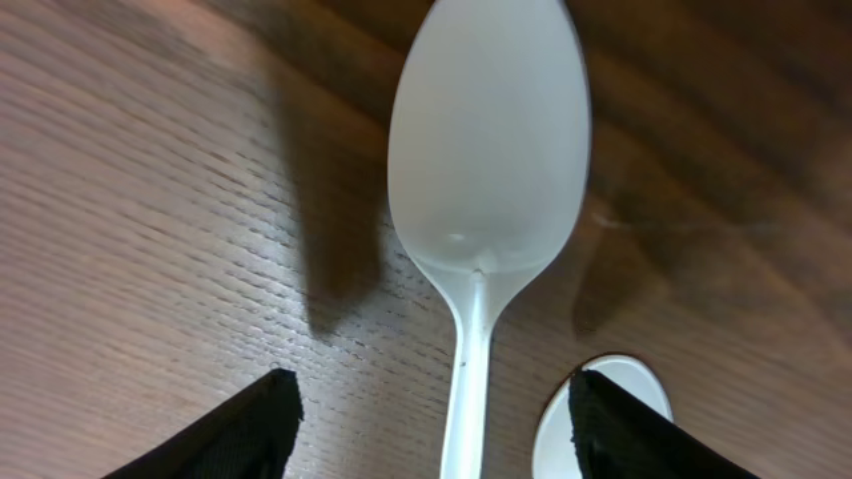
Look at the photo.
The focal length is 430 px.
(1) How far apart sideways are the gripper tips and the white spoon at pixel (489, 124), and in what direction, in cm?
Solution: right: 1.2
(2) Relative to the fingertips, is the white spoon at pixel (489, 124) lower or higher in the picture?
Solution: higher
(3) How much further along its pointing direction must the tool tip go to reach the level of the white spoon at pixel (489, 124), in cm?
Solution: 1.3
